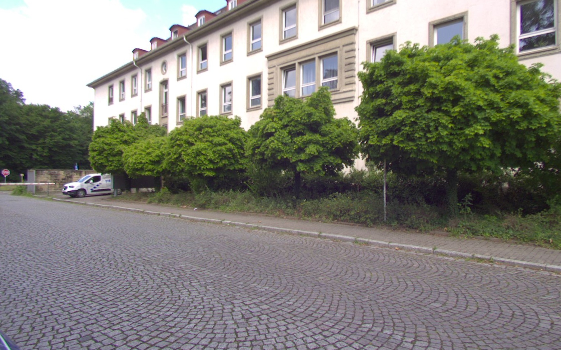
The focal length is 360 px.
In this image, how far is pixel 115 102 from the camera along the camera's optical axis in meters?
38.3

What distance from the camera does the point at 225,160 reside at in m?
16.7

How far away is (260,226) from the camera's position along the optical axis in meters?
11.6

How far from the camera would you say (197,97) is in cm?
2712

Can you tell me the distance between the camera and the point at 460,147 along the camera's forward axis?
8013mm

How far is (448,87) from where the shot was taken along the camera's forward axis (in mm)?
7987

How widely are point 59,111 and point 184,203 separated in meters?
77.2

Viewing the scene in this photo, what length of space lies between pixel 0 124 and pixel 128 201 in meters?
59.4

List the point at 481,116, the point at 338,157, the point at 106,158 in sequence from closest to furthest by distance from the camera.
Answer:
1. the point at 481,116
2. the point at 338,157
3. the point at 106,158

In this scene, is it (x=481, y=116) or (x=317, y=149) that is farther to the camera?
(x=317, y=149)

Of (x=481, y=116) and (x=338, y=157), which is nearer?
(x=481, y=116)

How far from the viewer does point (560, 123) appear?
7.99 m

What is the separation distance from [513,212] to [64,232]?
1254 centimetres

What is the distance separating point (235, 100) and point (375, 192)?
1243 cm

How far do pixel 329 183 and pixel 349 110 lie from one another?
375 centimetres

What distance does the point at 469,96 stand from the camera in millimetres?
7780

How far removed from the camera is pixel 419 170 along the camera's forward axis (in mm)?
9560

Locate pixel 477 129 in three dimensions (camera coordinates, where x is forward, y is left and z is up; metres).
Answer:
(7.58, -4.24, 0.96)

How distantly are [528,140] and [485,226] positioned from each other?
2206 mm

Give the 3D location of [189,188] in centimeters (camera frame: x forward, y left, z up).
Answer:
(2501, 628, -87)

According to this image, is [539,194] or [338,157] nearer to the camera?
[539,194]

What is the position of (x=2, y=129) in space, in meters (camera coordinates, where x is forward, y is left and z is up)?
(66.96, 50.72, 8.10)

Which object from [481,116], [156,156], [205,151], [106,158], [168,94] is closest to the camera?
[481,116]
